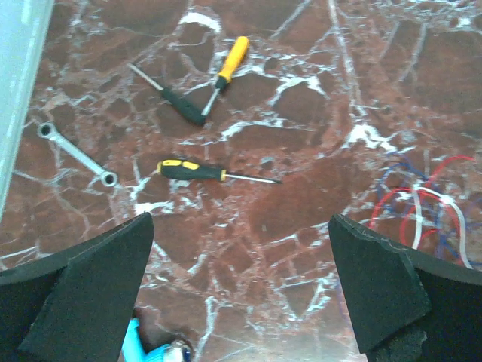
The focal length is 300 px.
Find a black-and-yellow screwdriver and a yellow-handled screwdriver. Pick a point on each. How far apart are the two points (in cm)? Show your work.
Black-and-yellow screwdriver: at (173, 169), depth ≈ 36.6 cm
Yellow-handled screwdriver: at (239, 48), depth ≈ 40.9 cm
Offset in the image plane ≈ 18.9 cm
Depth offset = 40.9 - 36.6 = 4.3 cm
Total distance = √(offset in the image plane² + depth offset²) = √(18.9² + 4.3²) = 19.4 cm
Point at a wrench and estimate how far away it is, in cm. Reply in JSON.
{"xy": [47, 131], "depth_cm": 40.6}
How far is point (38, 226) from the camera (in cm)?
38.0
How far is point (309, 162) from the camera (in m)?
0.39
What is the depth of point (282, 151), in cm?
39.0
